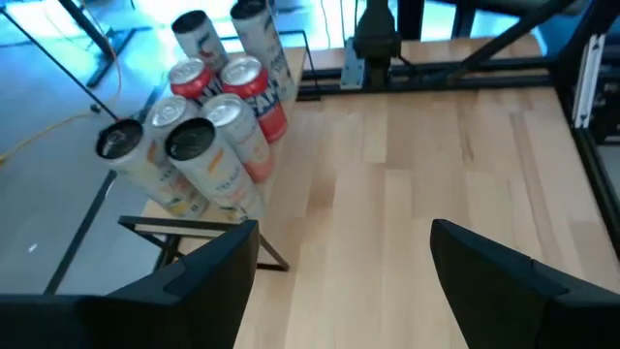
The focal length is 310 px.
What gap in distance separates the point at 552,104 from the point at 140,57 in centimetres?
297.7

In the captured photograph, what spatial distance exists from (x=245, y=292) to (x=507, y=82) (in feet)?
2.39

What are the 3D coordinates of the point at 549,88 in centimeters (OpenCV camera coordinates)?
(48.1, -18.1, 62.9)

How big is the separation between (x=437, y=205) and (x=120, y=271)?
5.356 ft

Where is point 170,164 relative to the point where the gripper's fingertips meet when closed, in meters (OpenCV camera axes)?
(-0.179, -0.035, 0.260)

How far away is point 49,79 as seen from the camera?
2755 mm

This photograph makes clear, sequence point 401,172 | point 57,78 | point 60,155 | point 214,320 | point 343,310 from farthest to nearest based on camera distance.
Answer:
1. point 57,78
2. point 60,155
3. point 401,172
4. point 343,310
5. point 214,320

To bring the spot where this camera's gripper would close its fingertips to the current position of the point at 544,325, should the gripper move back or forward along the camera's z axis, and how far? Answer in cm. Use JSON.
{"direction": "back", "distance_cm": 5.1}

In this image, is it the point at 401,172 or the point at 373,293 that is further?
the point at 401,172

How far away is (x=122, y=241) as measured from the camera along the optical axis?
5.495 ft

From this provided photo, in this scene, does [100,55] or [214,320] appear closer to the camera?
[214,320]

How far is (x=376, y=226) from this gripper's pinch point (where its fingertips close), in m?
0.45

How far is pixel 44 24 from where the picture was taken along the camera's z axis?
3216 millimetres

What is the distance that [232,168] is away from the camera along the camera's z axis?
33.9 centimetres

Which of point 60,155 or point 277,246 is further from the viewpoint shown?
point 60,155

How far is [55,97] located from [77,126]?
0.55 meters

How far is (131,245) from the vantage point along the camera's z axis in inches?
65.05

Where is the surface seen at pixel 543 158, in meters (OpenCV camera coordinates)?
(0.411, -0.034, 0.551)

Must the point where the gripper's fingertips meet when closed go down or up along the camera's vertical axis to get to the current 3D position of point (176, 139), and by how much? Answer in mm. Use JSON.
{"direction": "up", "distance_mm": 58}

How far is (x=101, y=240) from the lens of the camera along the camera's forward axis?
170.5cm

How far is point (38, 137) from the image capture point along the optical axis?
2330 millimetres

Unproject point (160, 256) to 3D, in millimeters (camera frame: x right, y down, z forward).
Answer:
(-279, 144, 571)

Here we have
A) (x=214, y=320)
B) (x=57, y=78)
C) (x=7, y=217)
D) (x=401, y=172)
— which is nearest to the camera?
(x=214, y=320)

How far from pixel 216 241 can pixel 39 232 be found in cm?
237.1

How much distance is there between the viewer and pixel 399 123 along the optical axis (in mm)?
652

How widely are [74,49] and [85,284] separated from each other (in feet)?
8.11

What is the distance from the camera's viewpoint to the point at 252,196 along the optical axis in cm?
39.2
